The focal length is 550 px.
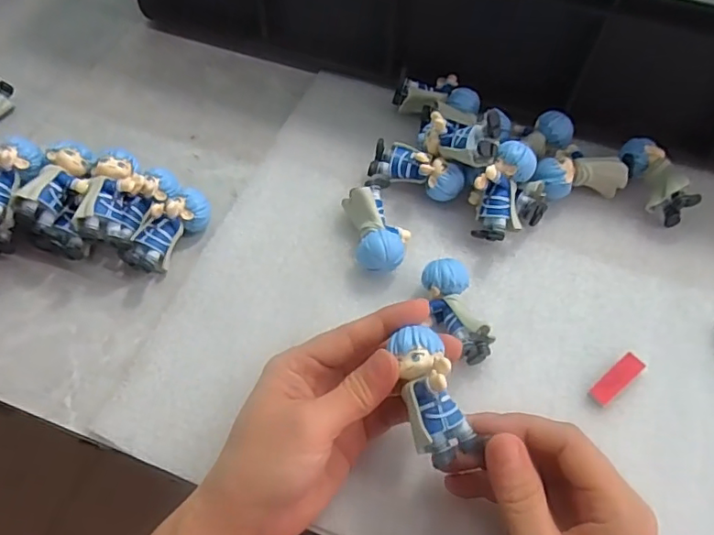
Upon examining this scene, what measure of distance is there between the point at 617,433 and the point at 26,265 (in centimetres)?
36.8

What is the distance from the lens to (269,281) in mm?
343

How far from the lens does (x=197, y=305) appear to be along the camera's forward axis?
33.4 cm

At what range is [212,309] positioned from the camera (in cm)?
33.2

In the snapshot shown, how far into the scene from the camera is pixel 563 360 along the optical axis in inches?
12.60

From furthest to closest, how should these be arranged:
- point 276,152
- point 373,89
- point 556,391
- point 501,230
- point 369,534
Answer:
point 373,89
point 276,152
point 501,230
point 556,391
point 369,534

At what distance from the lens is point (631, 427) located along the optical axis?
299 mm

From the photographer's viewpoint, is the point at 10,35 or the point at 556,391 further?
the point at 10,35

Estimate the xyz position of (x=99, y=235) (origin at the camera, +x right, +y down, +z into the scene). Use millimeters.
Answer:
(-152, -19, 324)

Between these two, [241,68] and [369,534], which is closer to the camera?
[369,534]

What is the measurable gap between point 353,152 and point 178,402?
0.685ft

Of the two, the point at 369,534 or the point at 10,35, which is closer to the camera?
the point at 369,534

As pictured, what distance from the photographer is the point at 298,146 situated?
1.311 ft

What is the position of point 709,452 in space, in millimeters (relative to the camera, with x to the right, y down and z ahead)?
(189, 99, 293)

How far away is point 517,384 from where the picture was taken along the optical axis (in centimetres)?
31.2

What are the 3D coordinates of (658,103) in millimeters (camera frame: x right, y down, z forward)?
(226, -124, 410)

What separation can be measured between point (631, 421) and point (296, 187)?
252 millimetres

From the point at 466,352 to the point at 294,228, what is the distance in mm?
140

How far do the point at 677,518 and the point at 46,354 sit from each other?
35.5cm

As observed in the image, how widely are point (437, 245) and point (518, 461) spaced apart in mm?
161

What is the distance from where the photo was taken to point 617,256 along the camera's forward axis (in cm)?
35.9

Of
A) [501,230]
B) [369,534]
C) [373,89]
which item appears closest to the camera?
[369,534]

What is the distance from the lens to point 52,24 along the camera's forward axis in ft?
1.564
